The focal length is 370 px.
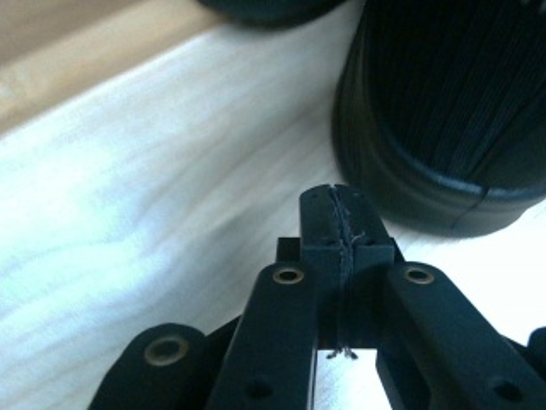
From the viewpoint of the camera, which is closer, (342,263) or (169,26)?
(342,263)

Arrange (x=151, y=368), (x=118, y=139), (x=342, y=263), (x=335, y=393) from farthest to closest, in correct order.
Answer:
(x=118, y=139) > (x=335, y=393) > (x=342, y=263) > (x=151, y=368)

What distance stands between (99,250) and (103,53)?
84mm

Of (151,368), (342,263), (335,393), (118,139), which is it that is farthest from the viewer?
(118,139)

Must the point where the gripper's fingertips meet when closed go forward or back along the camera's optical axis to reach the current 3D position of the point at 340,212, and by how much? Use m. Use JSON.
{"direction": "back", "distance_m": 0.021}

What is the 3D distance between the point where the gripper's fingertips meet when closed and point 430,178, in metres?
0.04

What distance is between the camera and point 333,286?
0.265 ft

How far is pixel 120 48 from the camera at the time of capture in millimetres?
165

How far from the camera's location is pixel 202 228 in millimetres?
150

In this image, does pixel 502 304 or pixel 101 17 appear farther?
pixel 101 17

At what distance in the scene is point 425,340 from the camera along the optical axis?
0.187ft

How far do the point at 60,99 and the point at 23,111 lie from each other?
0.01 meters

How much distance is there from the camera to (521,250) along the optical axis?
14.8 centimetres

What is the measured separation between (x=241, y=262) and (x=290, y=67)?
92 mm

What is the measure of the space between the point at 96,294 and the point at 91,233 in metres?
0.02

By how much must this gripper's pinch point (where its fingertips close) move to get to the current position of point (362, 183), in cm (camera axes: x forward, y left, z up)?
(3.8, -2.0, 1.6)

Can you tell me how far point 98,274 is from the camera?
0.473 feet

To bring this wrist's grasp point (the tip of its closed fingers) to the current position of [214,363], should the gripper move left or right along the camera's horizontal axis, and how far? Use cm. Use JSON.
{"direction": "left", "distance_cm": 2.7}

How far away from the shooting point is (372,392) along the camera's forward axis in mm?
133

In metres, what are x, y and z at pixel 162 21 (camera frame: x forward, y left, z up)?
(0.171, 0.050, 0.083)

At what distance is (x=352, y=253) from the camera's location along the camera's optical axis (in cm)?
7.9

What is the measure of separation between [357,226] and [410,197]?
56 mm

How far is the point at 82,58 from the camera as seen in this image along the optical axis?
16.2 cm

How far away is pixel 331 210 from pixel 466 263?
0.09m

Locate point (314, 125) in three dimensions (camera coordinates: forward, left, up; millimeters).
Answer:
(163, -19, 35)

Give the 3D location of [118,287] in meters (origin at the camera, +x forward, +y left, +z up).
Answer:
(0.143, 0.058, -0.031)

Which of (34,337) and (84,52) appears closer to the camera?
(34,337)
